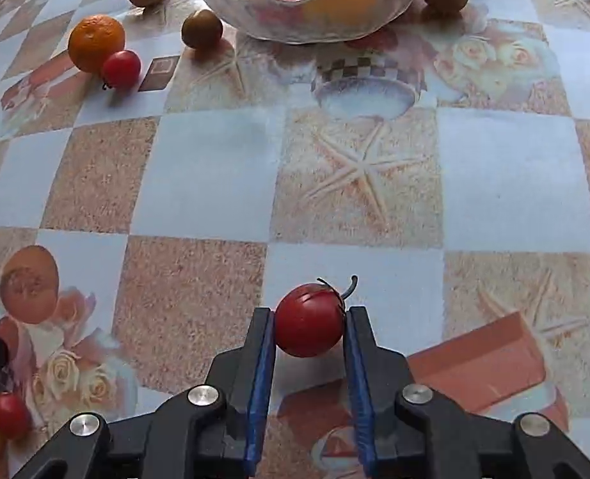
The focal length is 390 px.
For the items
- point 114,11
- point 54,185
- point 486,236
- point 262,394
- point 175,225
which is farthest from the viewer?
point 114,11

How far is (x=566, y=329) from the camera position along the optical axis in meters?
0.116

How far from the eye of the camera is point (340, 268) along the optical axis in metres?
0.142

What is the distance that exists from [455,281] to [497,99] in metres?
0.085

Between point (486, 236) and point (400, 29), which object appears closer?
point (486, 236)

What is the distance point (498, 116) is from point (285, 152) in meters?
0.094

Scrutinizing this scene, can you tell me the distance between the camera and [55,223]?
17.9cm

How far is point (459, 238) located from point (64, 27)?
12.62 inches

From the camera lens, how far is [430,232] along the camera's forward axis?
139 millimetres

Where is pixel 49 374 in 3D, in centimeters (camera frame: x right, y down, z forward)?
(-11.7, 6.5, 15.3)

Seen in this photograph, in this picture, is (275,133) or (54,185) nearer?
(275,133)

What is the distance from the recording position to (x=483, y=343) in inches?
4.82

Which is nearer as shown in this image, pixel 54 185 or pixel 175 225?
pixel 175 225

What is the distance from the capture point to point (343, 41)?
6.90 inches

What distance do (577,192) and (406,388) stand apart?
116mm

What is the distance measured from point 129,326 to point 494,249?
14.7 cm

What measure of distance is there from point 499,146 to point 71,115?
9.12 inches

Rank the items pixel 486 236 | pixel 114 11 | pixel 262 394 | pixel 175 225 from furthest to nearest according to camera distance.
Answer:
pixel 114 11 > pixel 175 225 > pixel 486 236 > pixel 262 394

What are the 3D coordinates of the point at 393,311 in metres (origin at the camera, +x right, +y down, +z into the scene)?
(0.034, 0.025, 0.133)

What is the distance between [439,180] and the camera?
144 millimetres

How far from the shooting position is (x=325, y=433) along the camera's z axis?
0.408 feet

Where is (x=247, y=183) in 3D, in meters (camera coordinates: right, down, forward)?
(-0.020, -0.023, 0.161)

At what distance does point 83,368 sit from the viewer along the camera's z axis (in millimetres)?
151
